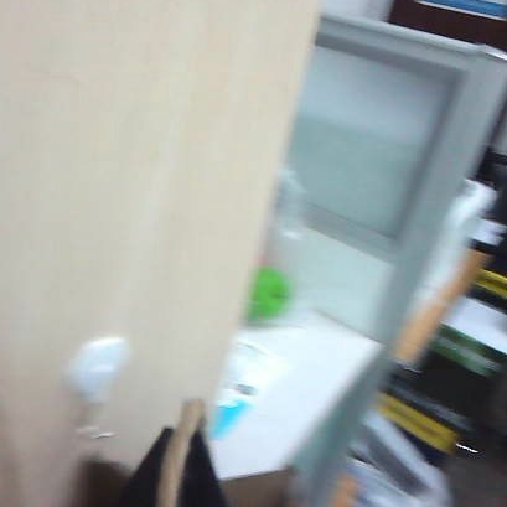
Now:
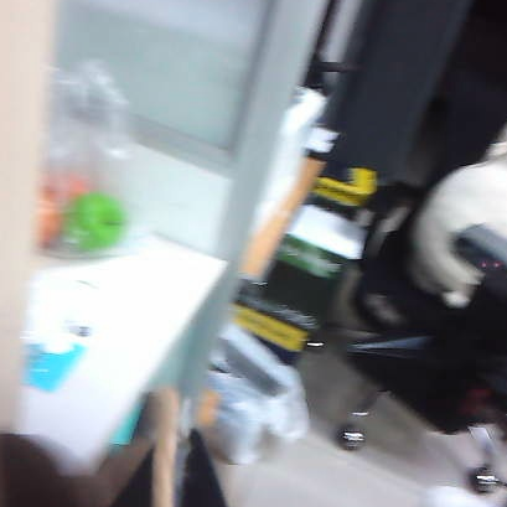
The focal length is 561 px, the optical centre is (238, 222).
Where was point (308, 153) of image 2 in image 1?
[474, 244]
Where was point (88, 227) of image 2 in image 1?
[258, 298]
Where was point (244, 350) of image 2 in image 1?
[387, 441]
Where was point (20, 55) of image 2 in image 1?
[264, 174]
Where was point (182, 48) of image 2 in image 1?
[357, 145]
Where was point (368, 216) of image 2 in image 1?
out of view
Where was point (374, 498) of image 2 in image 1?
out of view
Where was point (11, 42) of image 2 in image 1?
[261, 166]
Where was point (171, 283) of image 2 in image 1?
[328, 358]
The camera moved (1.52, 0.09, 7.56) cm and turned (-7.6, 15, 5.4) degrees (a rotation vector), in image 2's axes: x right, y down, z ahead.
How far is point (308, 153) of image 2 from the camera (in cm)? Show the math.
In image 1: (474, 244)
Lens distortion: small
Without the rotation = (474, 244) rotated by (7.6, -15, -5.4) degrees = (313, 156)
Disparity in x = 313 - 308 = 5 px, too small to triangulate
Estimated depth: about 144.3 cm
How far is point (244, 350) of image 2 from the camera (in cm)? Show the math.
In image 1: (387, 441)
Lens distortion: small
Without the rotation = (387, 441) rotated by (7.6, -15, -5.4) degrees = (249, 346)
Disparity in x = 249 - 244 = 5 px, too small to triangulate
Estimated depth: about 153.2 cm
